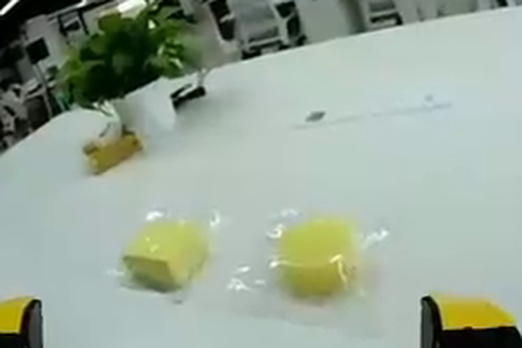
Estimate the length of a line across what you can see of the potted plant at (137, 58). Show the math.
True size ≈ 26.9 cm
Endpoints: (112, 106), (163, 11)
Size in the image = √((163 - 112)² + (106 - 11)²) = 108 px
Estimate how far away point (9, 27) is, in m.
4.989
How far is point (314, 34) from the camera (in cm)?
321.3
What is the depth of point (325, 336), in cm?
28.0
